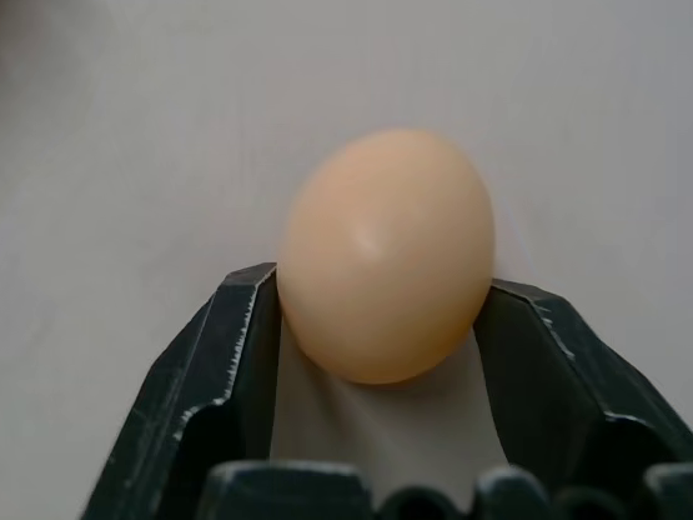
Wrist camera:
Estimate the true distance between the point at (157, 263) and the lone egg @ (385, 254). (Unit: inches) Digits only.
2.1
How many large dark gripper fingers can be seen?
Two fingers
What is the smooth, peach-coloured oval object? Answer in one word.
Egg
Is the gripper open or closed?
The gripper is partly open, with its fingers apart on either side of an object.
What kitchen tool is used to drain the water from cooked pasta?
A colander
